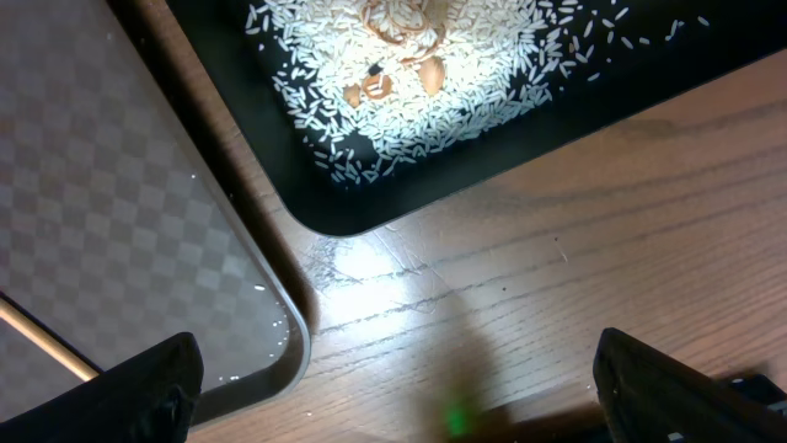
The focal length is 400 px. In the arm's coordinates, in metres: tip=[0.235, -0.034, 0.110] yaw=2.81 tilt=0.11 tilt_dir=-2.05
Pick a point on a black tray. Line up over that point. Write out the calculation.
Black tray: at (657, 71)
Spot straight below the gripper: (387, 213)
Gap right in the picture: about 0.120 m
Gap up in the picture: about 0.071 m
Picture right, in the arm's axes = (cos(yaw), sin(yaw)) = (cos(2.81), sin(2.81)) = (-0.946, 0.326)
Picture up, in the arm's axes = (-sin(yaw), cos(yaw)) = (-0.326, -0.946)
Move = gap right * picture right + gap up * picture up = 0.120 * (-0.946, 0.326) + 0.071 * (-0.326, -0.946) = (-0.137, -0.028) m
Goal = tip + move = (0.235, -0.034) + (-0.137, -0.028) = (0.098, -0.062) m
Length of the move = sqrt((-0.137)^2 + (-0.028)^2) = 0.140 m
Lined up before the move (within 0.02 m)? 0.140 >= 0.02, so no
